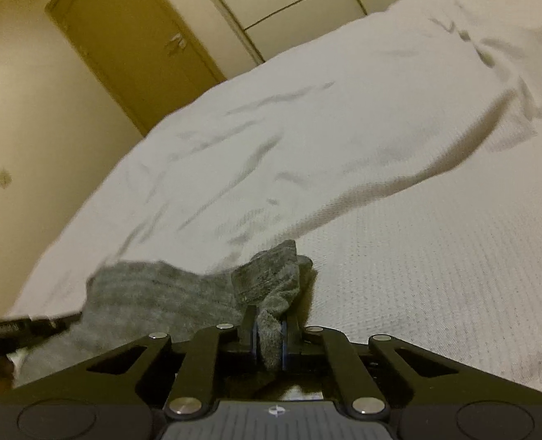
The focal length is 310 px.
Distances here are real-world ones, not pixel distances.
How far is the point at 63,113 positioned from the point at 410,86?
2.250 m

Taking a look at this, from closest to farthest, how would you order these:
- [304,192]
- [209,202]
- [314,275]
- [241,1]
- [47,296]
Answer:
[314,275] < [304,192] < [209,202] < [47,296] < [241,1]

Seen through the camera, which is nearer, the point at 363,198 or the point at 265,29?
the point at 363,198

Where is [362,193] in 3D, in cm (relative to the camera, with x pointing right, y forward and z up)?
(6.4, 20.5, 1.9)

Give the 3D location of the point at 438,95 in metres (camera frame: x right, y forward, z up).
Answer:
(0.153, 0.232, 0.119)

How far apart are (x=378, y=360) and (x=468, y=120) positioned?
0.201 m

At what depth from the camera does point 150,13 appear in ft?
4.890

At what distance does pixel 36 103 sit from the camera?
4.931 ft

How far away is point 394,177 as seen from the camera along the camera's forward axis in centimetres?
19.7

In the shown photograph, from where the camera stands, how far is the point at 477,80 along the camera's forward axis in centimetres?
20.9

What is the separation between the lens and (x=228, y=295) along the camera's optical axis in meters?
0.171

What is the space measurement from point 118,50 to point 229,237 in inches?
84.38

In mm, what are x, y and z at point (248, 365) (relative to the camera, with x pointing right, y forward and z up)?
(-7, 88, -46)

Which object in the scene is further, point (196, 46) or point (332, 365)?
point (196, 46)

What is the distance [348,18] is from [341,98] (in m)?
1.507

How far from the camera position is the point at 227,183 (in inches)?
14.01

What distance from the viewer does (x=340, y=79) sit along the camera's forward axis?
40.7 cm

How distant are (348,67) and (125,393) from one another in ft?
1.615

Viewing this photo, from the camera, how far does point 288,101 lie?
0.452 metres

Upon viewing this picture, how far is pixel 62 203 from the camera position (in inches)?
64.85

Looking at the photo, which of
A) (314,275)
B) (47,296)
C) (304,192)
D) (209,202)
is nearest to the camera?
(314,275)

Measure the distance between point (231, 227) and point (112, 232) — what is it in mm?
320
